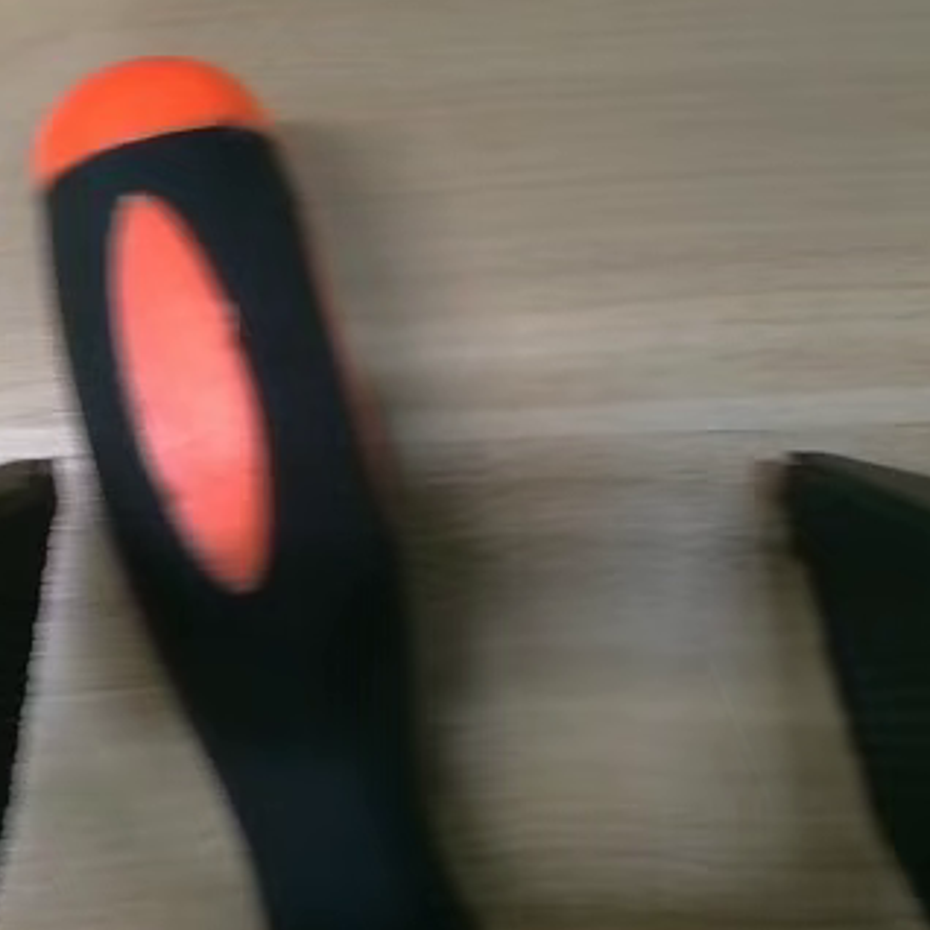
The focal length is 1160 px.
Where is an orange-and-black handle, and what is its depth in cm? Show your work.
Pixel: (232, 448)
Endpoints: (143, 611), (392, 534)
Size in the image = √((392 - 143)² + (611 - 534)²) = 261 px
Actual size ≈ 2.3 cm
Depth = focal length · actual size / size in the image = 1160 · 2.3 / 261 = 10.2 cm
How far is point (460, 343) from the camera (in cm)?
12.1
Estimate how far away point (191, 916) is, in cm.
11.1
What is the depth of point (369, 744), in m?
0.098
